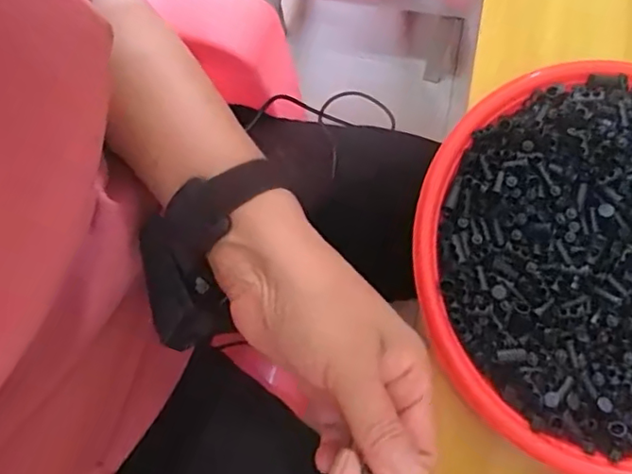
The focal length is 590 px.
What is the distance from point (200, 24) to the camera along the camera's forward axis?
418mm

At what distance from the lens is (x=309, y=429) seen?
0.521m

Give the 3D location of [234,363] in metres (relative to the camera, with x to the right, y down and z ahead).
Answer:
(-0.067, 0.103, 0.534)

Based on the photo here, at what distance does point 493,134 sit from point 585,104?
5.8 centimetres

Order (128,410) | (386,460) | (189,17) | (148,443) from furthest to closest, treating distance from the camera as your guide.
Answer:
1. (148,443)
2. (189,17)
3. (128,410)
4. (386,460)

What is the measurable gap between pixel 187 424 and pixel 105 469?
0.166 m

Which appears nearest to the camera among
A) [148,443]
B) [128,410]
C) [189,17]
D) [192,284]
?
[192,284]

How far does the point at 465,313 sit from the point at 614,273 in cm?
9.2

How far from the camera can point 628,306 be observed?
335 millimetres

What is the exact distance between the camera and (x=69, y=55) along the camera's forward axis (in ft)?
0.766

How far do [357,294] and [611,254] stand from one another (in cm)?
16.9

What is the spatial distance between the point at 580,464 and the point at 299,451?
0.260 metres

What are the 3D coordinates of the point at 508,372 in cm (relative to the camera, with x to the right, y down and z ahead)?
(10.8, 7.4, 33.3)

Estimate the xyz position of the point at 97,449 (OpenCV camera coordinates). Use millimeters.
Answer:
(-116, 112, 354)

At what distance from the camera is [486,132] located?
1.130ft

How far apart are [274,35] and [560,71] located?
0.204m

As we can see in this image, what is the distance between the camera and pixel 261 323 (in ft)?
0.896

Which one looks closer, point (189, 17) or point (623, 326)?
point (623, 326)

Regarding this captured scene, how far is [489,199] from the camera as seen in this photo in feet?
1.132

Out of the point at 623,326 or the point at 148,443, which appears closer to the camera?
the point at 623,326

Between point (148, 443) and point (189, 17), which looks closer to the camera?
point (189, 17)

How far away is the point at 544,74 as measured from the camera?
35.2 cm

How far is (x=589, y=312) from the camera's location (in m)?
0.336
